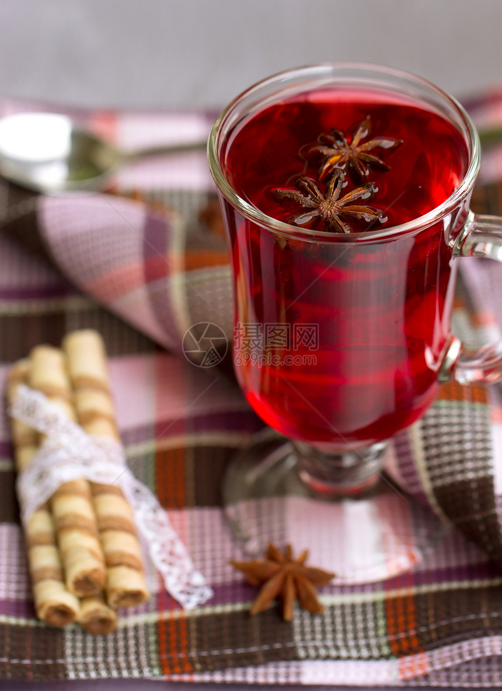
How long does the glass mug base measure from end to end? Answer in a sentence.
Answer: Based on the photo, the length of the glass mug base is estimated at 2.9 inches.
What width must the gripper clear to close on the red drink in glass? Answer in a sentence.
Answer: The width across the red drink in glass works out to 2.4 inches.
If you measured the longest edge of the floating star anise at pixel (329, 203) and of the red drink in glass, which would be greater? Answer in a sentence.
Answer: In reality, between the floating star anise at pixel (329, 203) and the red drink in glass, the bigger object is the red drink in glass.
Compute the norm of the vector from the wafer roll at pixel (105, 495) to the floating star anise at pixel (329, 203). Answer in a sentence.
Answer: The direct distance between the wafer roll at pixel (105, 495) and the floating star anise at pixel (329, 203) works out to 5.2 inches.
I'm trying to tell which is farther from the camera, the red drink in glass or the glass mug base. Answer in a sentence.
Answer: Ranking the red drink in glass and the glass mug base by depth, the farther comes out as the glass mug base.
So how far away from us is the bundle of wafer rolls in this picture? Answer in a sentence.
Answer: From the look of it, the bundle of wafer rolls is 16.6 inches from the camera.
